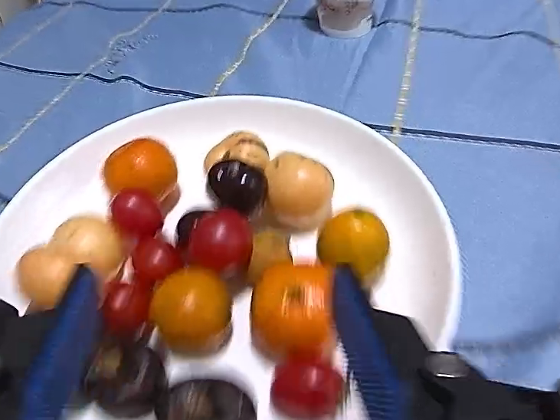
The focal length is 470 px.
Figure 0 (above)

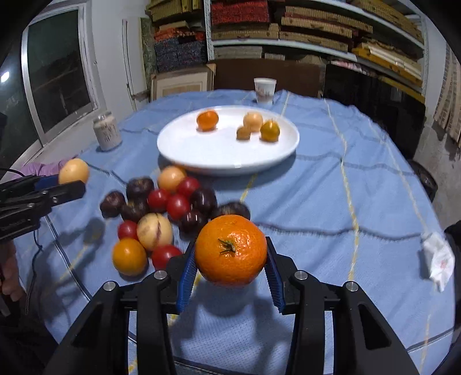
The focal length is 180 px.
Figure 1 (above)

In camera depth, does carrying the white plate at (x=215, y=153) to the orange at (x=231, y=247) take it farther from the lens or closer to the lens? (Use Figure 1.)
closer
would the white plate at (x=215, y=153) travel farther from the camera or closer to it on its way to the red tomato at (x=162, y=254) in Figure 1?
closer
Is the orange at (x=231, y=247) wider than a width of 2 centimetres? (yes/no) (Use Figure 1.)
yes
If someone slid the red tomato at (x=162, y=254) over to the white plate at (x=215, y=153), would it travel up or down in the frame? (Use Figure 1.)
up
